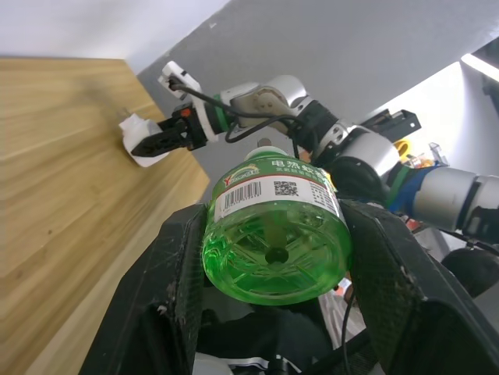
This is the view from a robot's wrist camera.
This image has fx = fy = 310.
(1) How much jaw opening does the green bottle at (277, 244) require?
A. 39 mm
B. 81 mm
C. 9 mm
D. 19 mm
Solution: A
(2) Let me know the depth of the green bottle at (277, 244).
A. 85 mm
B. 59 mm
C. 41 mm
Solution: A
